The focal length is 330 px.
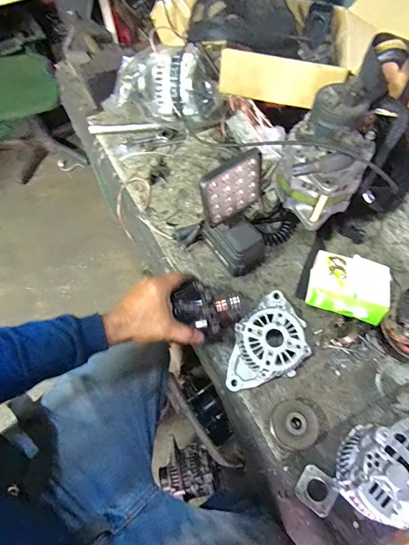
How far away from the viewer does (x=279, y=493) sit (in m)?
0.488

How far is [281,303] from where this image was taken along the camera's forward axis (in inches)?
22.92

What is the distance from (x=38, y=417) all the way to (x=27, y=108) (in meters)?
1.280

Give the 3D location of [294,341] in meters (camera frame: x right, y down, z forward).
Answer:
(0.146, 0.113, 0.535)

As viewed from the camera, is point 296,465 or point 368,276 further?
point 368,276

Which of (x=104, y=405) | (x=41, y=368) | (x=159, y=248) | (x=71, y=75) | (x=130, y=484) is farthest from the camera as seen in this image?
(x=71, y=75)

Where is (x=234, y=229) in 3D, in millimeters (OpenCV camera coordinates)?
(52, -75, 572)

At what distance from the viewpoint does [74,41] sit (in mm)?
903

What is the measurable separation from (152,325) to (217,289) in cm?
20.0

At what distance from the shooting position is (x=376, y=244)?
0.654m

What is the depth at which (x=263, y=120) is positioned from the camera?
2.182 feet

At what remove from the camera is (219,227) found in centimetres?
57.0

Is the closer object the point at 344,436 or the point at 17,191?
the point at 344,436

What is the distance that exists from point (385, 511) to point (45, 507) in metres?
0.421

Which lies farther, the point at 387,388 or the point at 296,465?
the point at 387,388

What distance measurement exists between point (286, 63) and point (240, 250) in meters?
0.303

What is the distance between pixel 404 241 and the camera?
2.165 feet

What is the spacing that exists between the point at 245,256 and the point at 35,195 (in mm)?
1255

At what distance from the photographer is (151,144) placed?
798 millimetres

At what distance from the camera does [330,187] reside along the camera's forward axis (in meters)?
0.507

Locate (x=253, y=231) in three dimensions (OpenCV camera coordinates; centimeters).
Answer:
(8.6, -7.2, 57.4)

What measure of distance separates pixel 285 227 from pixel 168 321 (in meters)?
0.338

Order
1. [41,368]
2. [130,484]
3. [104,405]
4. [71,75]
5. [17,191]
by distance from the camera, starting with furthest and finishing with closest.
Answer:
[17,191]
[71,75]
[104,405]
[130,484]
[41,368]
